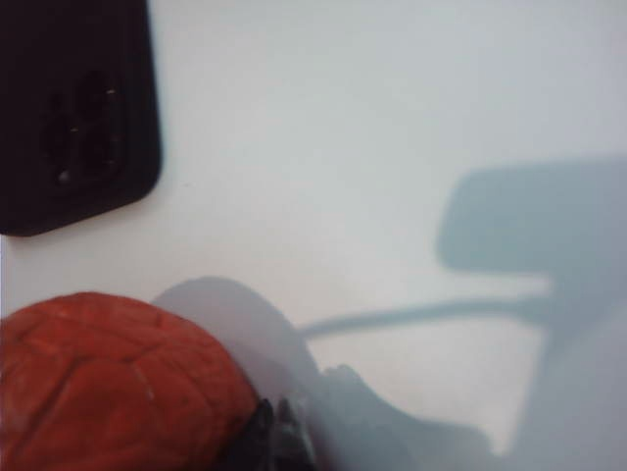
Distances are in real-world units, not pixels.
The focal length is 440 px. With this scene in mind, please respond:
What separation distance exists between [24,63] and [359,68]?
134 millimetres

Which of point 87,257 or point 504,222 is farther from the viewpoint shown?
point 87,257

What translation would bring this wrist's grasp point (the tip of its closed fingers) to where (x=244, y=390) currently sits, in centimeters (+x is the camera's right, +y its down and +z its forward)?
(-0.9, 0.0, 1.1)

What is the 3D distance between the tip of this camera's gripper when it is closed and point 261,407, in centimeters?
0.6

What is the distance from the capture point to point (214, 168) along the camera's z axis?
13.7 centimetres

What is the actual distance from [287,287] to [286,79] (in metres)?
0.060

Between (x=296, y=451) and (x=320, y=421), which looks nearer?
(x=296, y=451)

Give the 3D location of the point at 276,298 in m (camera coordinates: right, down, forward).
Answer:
(-0.012, 0.018, 0.122)

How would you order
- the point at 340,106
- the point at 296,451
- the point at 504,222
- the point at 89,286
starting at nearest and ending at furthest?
the point at 296,451 → the point at 504,222 → the point at 340,106 → the point at 89,286

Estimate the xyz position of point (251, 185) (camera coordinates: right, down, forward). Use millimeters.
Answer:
(-20, -14, 130)

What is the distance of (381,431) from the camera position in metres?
0.106

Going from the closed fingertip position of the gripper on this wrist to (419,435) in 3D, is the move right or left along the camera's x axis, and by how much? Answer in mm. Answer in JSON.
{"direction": "right", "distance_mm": 32}

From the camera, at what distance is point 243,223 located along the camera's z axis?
0.130 metres

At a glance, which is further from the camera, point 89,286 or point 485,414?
point 89,286

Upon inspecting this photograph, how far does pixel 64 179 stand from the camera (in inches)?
5.89

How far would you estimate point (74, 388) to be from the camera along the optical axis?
0.077 metres

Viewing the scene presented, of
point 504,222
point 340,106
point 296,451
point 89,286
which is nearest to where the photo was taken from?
point 296,451

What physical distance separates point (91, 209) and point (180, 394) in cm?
8.8

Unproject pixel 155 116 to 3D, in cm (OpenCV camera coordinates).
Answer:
(-5.4, -3.9, 14.7)

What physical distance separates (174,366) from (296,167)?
0.201 feet

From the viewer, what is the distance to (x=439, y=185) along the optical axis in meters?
0.108

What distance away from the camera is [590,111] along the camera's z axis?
9.6 cm

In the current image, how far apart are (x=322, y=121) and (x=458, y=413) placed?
0.081m

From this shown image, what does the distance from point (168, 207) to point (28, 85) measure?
0.260ft

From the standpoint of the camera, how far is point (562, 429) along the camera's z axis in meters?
0.091

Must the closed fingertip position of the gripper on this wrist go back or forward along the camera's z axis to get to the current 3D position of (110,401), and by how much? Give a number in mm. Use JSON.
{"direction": "back", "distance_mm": 17}

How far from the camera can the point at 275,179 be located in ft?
0.417
